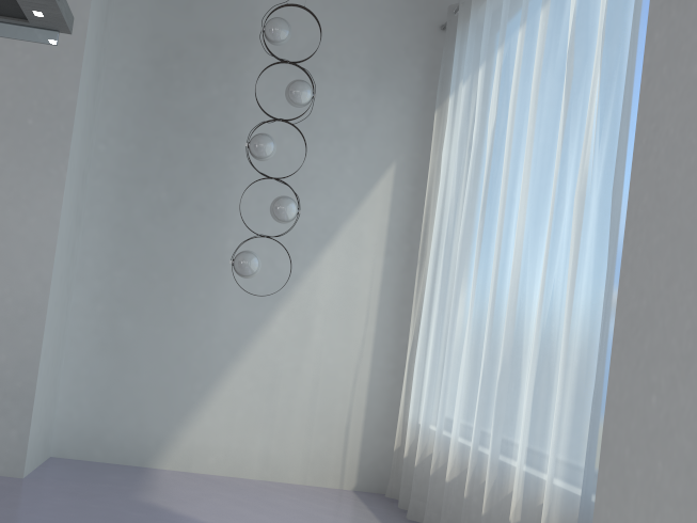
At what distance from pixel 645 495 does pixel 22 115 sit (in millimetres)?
3858

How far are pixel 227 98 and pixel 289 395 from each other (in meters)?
1.94

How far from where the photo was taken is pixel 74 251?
5664 mm

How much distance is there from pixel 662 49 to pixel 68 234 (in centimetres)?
364

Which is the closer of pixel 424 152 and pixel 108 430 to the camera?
pixel 108 430

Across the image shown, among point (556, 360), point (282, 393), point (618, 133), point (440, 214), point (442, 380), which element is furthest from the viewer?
point (282, 393)

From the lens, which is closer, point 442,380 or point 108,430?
point 442,380

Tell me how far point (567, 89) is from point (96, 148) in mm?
3330

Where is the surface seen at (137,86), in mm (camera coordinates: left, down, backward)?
(1345, -1108, -6006)

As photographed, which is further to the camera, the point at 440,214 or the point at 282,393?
the point at 282,393

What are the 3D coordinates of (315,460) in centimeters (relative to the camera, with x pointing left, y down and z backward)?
(21, 127, -600)

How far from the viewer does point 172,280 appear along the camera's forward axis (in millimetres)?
5954

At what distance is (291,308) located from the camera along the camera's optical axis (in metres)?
6.05

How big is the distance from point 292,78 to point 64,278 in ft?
6.41

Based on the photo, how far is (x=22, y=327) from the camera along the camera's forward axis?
497cm

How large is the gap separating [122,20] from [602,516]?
4.55 metres

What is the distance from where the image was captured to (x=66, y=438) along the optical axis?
228 inches

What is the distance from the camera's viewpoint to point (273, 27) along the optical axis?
17.8 ft

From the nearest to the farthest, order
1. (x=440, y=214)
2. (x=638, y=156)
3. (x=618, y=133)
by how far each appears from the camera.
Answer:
1. (x=638, y=156)
2. (x=618, y=133)
3. (x=440, y=214)

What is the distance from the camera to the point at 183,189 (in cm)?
600

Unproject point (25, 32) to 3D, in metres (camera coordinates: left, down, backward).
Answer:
(1.31, -0.93, -3.81)

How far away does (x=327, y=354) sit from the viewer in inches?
239

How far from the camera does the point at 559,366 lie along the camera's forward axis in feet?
11.0
